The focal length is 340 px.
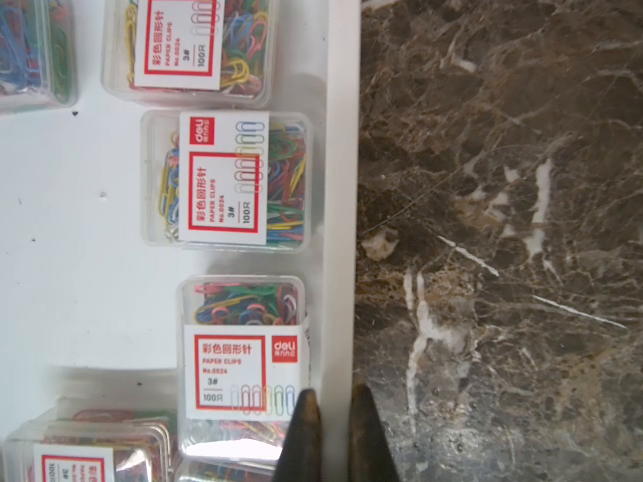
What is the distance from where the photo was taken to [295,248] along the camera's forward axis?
5.21 inches

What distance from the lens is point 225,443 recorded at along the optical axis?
14.2 centimetres

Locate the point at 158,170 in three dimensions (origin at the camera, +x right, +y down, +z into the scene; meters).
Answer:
(-0.065, -0.027, 0.137)

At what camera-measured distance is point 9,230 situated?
0.164 metres

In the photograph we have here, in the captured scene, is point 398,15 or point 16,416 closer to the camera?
point 398,15

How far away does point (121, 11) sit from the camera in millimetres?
127

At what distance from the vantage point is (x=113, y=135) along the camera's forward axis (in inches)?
6.03

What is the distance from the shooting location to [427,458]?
16.1 centimetres

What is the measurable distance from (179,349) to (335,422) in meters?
0.080

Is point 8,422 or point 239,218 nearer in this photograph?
point 239,218

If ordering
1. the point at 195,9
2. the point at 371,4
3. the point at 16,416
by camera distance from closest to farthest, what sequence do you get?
the point at 195,9, the point at 371,4, the point at 16,416

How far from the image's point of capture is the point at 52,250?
6.37 inches

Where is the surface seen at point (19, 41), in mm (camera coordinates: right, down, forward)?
(-122, -76, 137)

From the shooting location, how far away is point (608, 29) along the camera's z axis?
131mm

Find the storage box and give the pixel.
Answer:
(339,178)

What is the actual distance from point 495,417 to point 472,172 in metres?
0.103

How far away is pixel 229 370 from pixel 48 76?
0.136 m

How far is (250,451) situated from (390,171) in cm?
12.3
